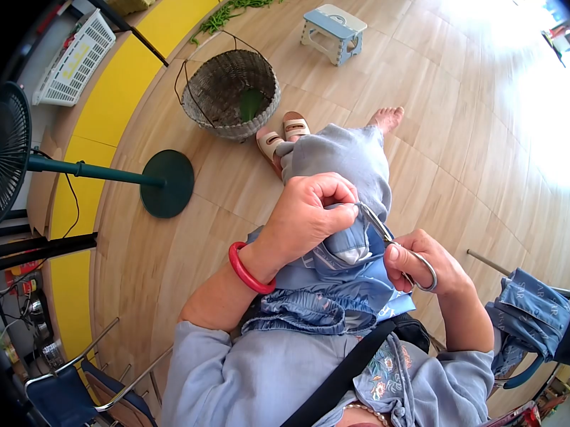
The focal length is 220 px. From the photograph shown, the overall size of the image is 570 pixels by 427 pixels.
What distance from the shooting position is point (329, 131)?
0.362 meters

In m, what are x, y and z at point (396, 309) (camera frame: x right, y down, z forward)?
(0.190, 0.165, 0.313)

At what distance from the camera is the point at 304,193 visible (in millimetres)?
203

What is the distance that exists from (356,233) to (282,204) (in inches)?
3.28

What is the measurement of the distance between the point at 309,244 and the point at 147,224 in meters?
0.998

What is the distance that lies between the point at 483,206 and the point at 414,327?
946mm

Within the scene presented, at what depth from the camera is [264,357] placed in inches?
8.05

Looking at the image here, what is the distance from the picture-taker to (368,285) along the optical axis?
29.1 centimetres

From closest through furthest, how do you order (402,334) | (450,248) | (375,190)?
(375,190) < (402,334) < (450,248)

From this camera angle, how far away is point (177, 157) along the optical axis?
0.877 metres

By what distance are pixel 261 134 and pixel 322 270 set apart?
0.700 meters

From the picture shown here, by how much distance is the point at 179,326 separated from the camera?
26.5 cm

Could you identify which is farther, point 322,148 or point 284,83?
point 284,83

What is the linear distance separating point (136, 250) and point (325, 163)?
3.595 feet

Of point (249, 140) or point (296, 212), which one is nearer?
point (296, 212)

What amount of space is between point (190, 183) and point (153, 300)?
2.120 feet

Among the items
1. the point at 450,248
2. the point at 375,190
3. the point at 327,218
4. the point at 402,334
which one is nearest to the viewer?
the point at 327,218

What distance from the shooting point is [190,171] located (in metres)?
0.858

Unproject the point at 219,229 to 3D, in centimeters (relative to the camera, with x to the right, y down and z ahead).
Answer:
(-27.6, 6.4, 88.6)

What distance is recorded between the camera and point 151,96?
0.907 m

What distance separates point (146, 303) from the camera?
92.9 cm

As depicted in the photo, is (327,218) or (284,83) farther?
(284,83)

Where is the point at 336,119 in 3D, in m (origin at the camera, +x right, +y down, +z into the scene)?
(0.204, -0.393, 0.827)
